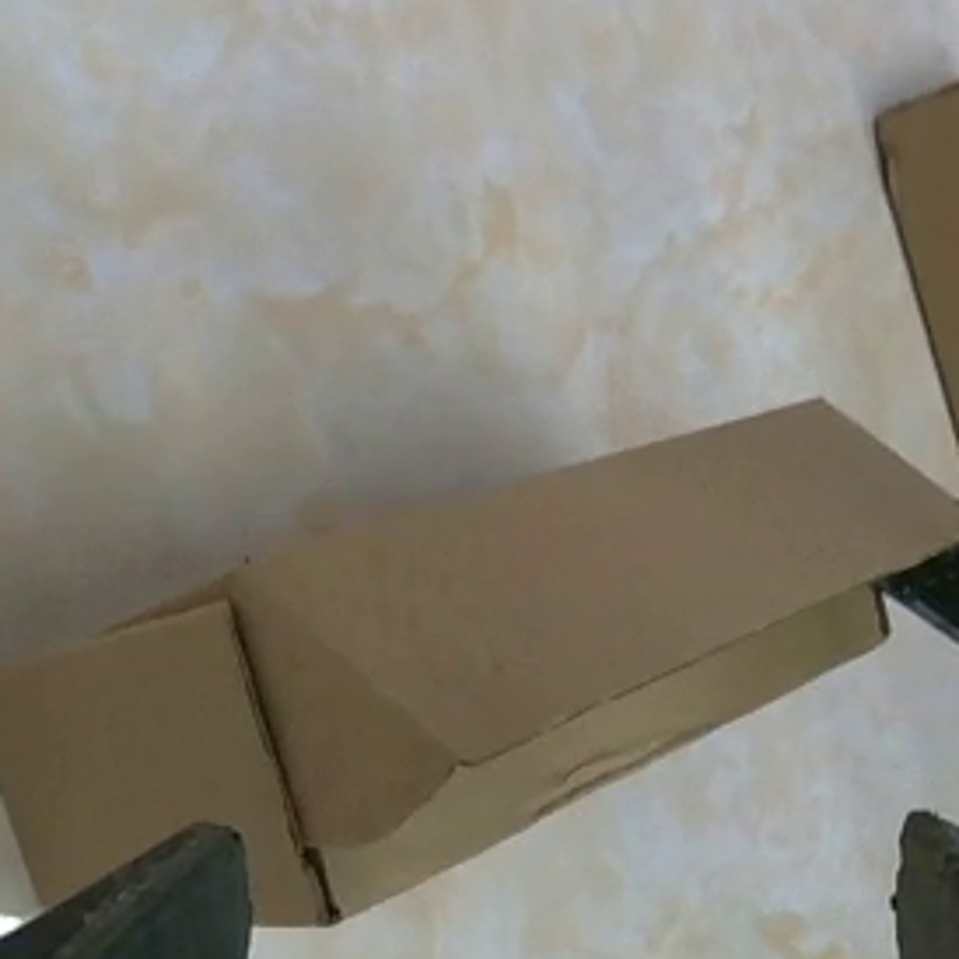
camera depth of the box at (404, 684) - 194 mm
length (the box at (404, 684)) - 207 mm
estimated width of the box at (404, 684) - 59 mm
